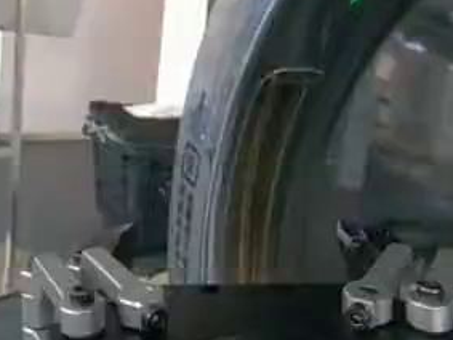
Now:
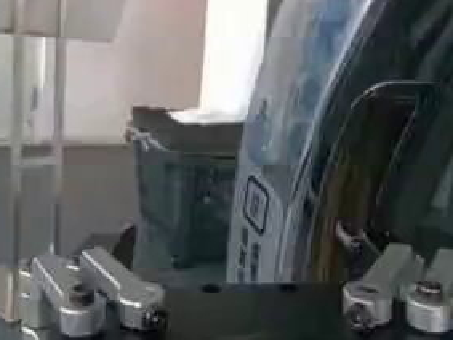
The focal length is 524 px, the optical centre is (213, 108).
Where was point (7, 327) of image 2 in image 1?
out of view
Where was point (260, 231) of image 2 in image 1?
[191, 186]
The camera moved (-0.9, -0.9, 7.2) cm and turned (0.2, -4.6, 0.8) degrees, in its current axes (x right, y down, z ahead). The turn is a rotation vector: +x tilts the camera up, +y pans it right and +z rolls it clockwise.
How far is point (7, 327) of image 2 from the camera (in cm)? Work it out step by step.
In image 1: out of view, so can't triangulate
Depth by eye ≈ 116.2 cm
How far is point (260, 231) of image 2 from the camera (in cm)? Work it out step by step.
In image 1: (191, 186)
Lens distortion: small
Corrected for the turn = (191, 186) rotated by (-0.2, 4.6, -0.8) degrees = (234, 188)
Disparity in y = 188 - 231 = -43 px
Pixels from centre = 188 - 108 = 80 px
Depth = (focal length × move down - pixels from centre × move ahead) / disparity = (524 × (-0.9) - 80 × 7.2) / (-43) = (-471.6 - 576) / (-43) = -1047.6 / (-43) = 24.4 cm
